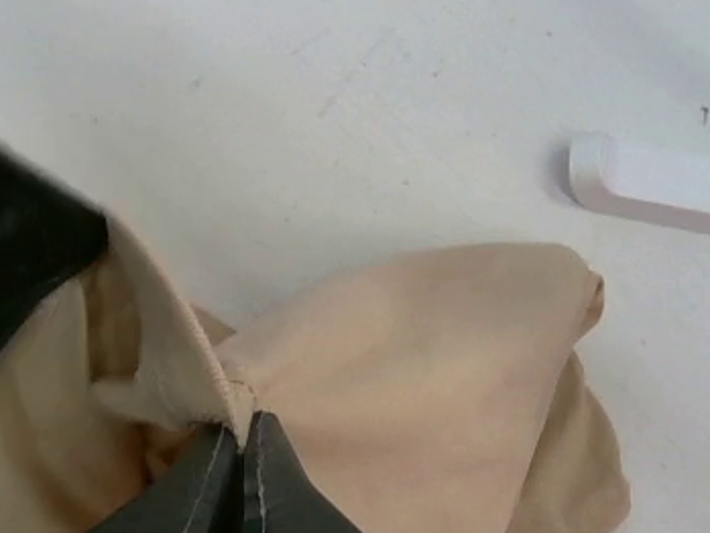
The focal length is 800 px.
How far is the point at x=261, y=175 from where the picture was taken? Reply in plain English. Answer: That's 38.2 centimetres.
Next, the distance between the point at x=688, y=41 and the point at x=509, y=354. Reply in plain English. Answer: I'd say 25.3 centimetres.
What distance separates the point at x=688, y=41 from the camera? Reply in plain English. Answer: Depth: 45.0 centimetres.
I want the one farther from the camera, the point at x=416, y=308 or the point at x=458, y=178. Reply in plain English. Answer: The point at x=458, y=178 is the farther one.
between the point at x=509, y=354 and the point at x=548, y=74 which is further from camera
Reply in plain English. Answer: I'd go with the point at x=548, y=74.
